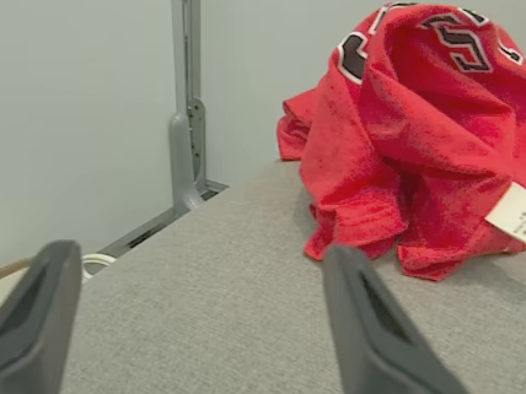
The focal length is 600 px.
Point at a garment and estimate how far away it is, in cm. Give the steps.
Pixel: (422, 128)
Edge pixels: (412, 275), (426, 4)
Size in the image = sqrt((426 - 412)**2 + (275 - 4)**2) = 271 px
Actual size ~ 16.7 cm
Depth = focal length * actual size / size in the image = 600 * 16.7 / 271 = 37.0 cm
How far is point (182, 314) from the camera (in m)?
0.35
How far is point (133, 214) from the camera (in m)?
0.96
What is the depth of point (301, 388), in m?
0.29
